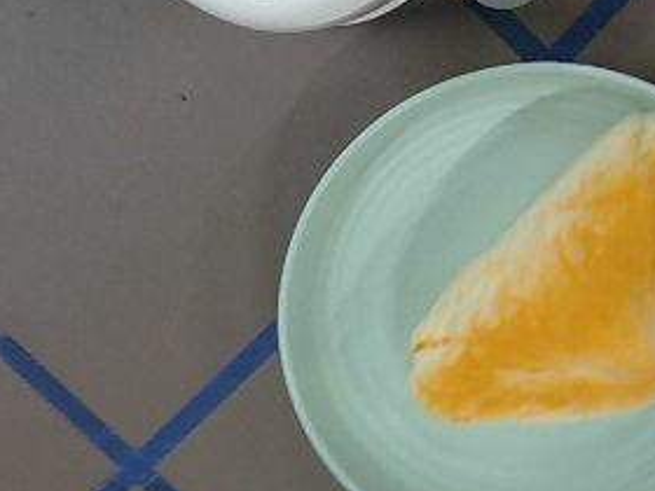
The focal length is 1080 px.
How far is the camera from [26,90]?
43.3 cm

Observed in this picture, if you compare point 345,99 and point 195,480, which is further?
point 195,480

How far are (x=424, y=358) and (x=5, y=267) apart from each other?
0.572 feet

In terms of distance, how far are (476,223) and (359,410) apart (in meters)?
0.09

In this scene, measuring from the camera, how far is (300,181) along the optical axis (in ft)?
1.41

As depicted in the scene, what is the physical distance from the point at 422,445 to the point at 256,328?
82mm

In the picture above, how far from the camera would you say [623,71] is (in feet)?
1.32

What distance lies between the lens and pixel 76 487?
1.546 ft

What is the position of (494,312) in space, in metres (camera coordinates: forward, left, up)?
(0.392, -0.061, -0.024)

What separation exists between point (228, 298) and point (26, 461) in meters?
0.11

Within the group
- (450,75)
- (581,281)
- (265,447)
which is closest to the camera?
(581,281)

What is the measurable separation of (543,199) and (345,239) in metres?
0.08

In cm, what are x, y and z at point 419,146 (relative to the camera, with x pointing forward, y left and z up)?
(41.2, -3.5, 3.8)

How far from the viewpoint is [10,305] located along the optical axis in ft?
1.49

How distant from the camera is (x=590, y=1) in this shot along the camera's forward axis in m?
0.40

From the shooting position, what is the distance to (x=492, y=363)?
1.308 feet

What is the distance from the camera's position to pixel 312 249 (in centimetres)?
41.7

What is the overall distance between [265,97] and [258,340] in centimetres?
9.9

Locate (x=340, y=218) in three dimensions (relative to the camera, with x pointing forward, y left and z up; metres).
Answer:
(0.418, -0.005, 0.010)

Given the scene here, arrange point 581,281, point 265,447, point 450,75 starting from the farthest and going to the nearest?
point 265,447 → point 450,75 → point 581,281

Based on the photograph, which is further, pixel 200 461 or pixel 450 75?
pixel 200 461

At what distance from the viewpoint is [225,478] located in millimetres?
463

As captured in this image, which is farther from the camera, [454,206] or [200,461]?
[200,461]
